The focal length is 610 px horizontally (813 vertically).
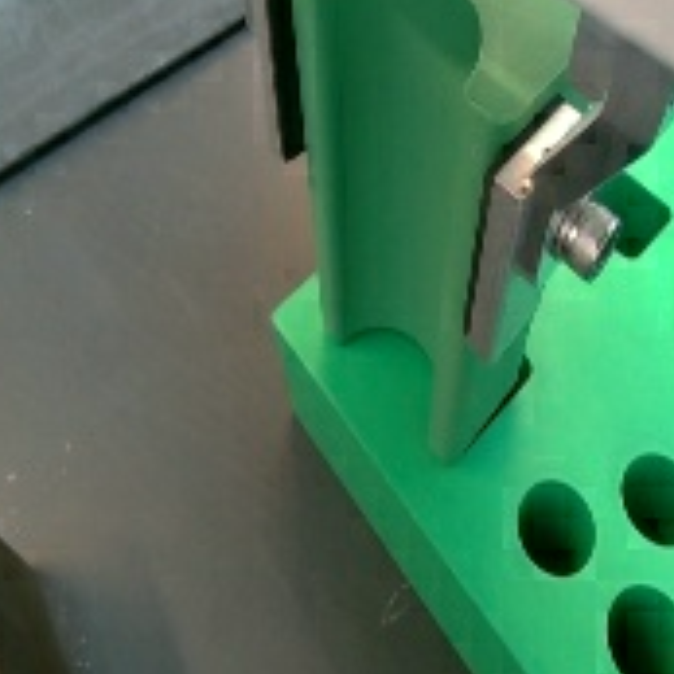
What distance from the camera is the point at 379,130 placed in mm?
154

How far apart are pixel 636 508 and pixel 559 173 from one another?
0.125m

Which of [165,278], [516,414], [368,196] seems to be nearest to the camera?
[368,196]

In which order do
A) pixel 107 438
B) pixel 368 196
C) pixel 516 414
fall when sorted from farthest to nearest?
pixel 107 438 > pixel 516 414 > pixel 368 196

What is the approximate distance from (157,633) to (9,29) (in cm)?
25.7

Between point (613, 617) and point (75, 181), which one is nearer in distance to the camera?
point (613, 617)

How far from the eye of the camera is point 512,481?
179mm

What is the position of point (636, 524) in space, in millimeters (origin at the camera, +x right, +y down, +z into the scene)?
(101, 47, 199)

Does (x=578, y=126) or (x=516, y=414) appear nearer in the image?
(x=578, y=126)

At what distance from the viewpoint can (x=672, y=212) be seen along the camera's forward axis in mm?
218

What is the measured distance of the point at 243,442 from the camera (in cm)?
25.1

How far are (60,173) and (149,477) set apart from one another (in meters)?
0.158

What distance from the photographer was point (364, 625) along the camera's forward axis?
0.703 ft

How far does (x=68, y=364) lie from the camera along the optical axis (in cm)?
27.8

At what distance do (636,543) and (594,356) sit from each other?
48 millimetres

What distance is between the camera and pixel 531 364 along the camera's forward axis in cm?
19.5

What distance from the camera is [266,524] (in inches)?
9.23

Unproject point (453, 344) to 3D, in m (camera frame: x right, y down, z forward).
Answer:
(0.029, 0.001, 0.151)

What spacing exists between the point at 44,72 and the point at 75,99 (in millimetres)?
18

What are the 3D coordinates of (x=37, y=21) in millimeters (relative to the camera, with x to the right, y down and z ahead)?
(-163, -129, 335)

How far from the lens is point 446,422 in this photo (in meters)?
0.172

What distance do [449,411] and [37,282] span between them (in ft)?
0.738
